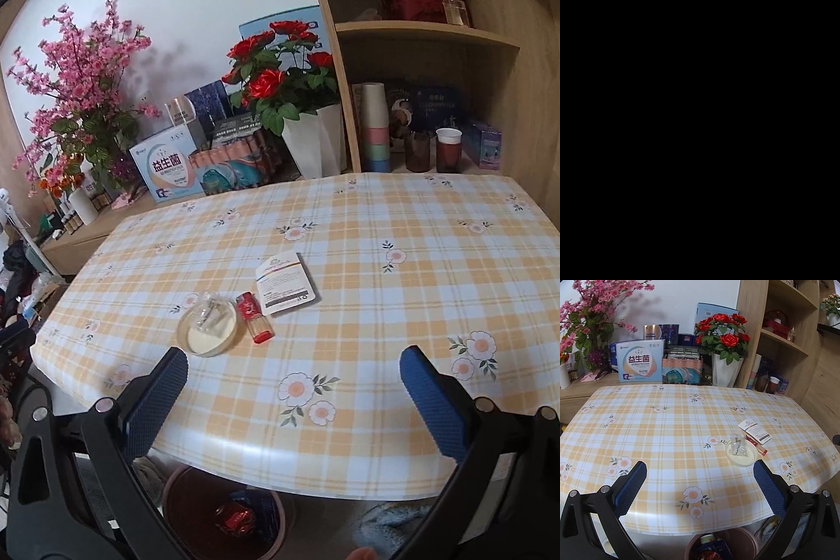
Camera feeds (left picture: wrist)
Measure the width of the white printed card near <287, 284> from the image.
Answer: 2.8 inches
